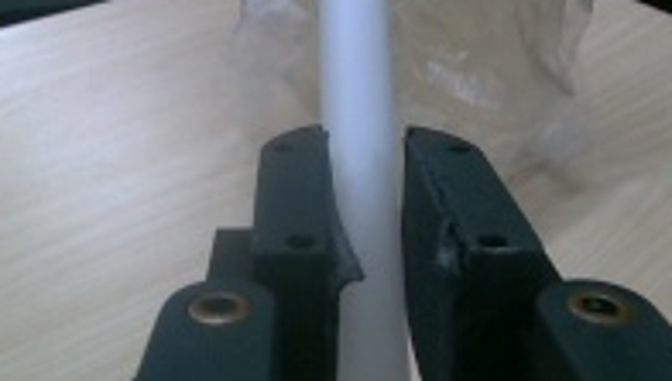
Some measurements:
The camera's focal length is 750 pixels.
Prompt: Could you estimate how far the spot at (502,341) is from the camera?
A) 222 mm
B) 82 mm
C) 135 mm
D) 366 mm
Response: B) 82 mm

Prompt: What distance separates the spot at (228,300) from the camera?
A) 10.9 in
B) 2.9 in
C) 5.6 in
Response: B) 2.9 in

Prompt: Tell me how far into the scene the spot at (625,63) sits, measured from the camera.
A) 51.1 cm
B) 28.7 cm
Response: A) 51.1 cm

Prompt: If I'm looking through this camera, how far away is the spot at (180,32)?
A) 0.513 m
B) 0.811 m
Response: A) 0.513 m

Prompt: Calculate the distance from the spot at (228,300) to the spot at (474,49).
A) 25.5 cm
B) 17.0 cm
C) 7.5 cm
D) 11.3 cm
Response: A) 25.5 cm

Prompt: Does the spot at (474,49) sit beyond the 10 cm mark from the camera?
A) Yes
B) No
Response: A) Yes

